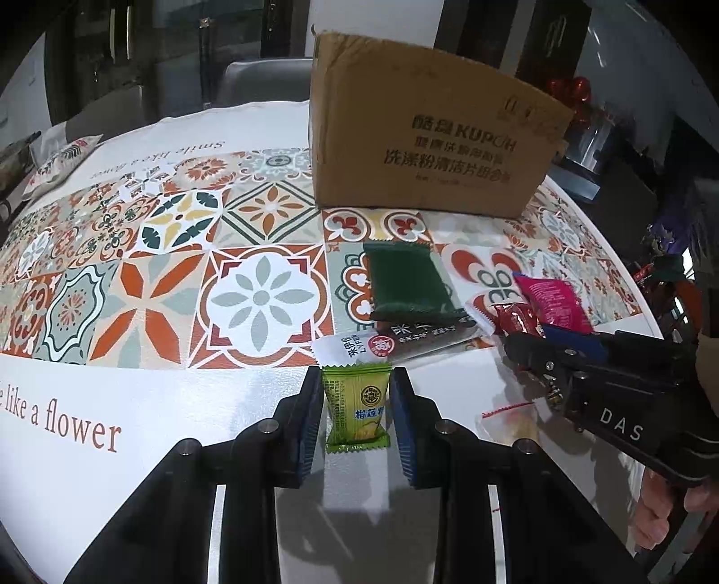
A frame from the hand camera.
Given the patterned tile cloth at x=148, y=288 and the small green snack packet at x=356, y=407, return the one farther from the camera.
[A] the patterned tile cloth [B] the small green snack packet
Answer: A
How do point x=308, y=294 and point x=207, y=435 compare, which is closer to the camera?
[A] point x=207, y=435 [B] point x=308, y=294
Answer: A
Is point x=312, y=351 at a shallower depth than point x=353, y=291?
[A] No [B] Yes
Answer: B
